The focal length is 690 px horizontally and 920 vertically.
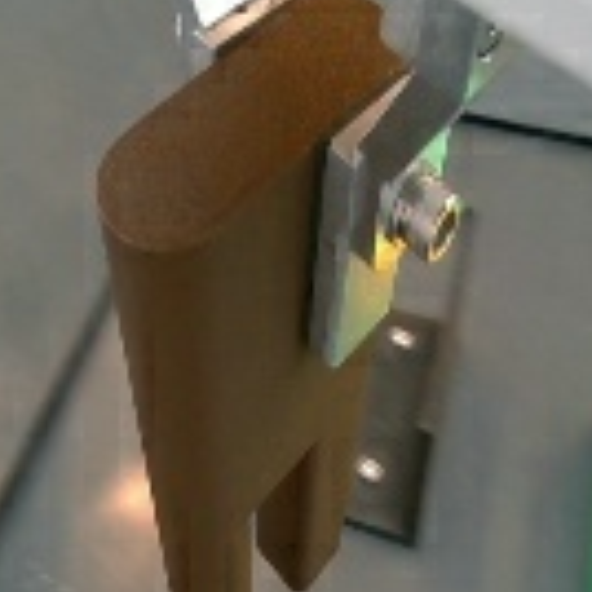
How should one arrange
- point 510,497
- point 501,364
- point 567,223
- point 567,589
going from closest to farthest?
1. point 567,589
2. point 510,497
3. point 501,364
4. point 567,223

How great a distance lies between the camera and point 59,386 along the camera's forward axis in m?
0.425

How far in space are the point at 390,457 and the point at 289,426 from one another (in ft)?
0.750

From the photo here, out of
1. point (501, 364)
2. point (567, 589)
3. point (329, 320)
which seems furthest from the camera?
point (501, 364)

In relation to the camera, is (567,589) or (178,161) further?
(567,589)

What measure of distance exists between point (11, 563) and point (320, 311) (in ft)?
0.951

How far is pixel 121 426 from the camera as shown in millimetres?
406

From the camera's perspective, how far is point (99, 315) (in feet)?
1.496

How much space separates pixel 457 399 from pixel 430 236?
30.2 centimetres

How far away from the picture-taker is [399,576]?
0.348 metres

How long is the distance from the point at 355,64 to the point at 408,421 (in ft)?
0.921

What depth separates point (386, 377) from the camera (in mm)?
411

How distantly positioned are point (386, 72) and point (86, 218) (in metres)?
0.369

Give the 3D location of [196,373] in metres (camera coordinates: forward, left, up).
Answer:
(0.124, 0.018, -0.011)

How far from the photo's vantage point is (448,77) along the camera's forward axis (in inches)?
4.58

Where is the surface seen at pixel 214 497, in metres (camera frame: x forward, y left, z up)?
(0.151, 0.018, -0.034)

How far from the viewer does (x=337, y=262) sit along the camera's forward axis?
13.1 centimetres

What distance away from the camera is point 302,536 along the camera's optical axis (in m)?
0.214

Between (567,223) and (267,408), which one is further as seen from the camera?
(567,223)

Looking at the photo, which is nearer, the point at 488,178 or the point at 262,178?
the point at 262,178

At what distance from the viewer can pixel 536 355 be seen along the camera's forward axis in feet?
1.397

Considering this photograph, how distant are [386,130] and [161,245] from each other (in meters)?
0.041

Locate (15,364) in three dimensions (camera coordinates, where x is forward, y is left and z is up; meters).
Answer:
(0.400, 0.167, -0.030)
